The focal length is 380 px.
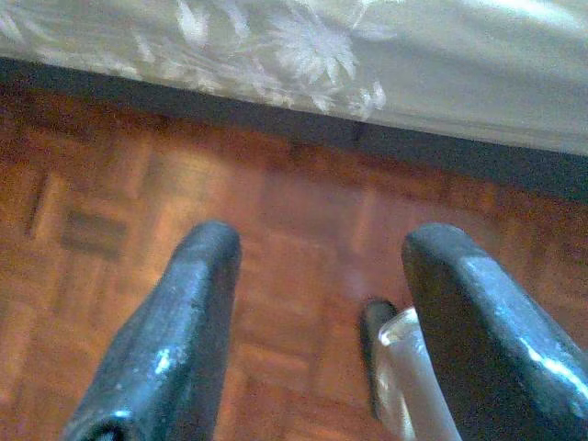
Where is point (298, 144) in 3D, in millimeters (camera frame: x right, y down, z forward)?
(11, -142, 675)

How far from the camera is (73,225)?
70.9cm

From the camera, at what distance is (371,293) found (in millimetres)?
656

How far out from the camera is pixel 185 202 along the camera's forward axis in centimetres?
68.7

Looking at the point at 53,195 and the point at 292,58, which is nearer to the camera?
the point at 292,58

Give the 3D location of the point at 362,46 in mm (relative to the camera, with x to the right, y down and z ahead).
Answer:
(62, -156, 324)

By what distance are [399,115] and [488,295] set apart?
373 millimetres

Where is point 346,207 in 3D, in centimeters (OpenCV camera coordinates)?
(9.7, -2.8, 66.4)

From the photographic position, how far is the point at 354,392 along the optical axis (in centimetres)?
64.4

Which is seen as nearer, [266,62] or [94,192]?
[266,62]

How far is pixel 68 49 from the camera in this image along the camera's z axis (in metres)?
0.465

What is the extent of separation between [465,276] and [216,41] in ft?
1.204

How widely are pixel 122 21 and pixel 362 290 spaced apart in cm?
52.2

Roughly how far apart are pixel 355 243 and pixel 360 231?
2.5 centimetres

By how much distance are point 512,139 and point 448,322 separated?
0.389m

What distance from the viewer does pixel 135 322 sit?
0.061 metres

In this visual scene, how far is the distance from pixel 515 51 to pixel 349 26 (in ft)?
0.437

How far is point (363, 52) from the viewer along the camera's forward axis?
0.331 metres

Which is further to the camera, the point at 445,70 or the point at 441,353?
the point at 445,70

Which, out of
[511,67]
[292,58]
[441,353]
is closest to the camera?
[441,353]

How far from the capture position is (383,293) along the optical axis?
0.654 m

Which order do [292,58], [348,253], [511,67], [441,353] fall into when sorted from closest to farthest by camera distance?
[441,353]
[511,67]
[292,58]
[348,253]

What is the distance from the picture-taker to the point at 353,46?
328 millimetres
